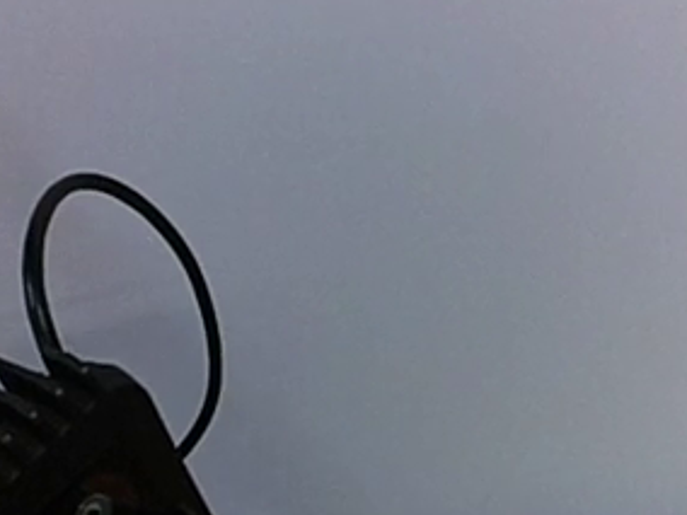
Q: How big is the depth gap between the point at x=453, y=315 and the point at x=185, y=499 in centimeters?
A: 40.4
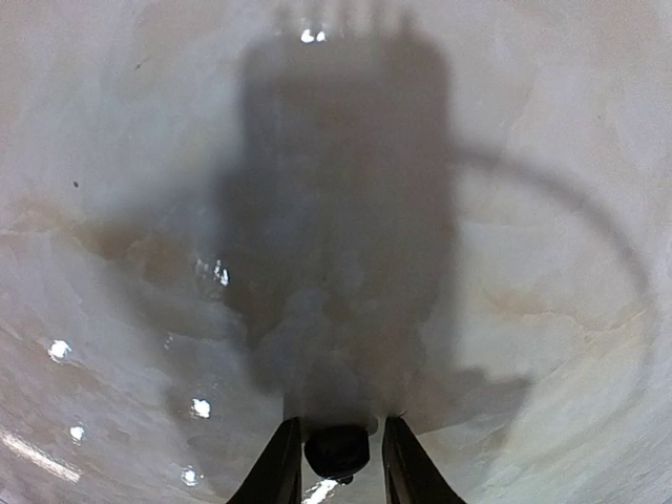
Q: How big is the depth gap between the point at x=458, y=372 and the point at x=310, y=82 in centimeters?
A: 3.0
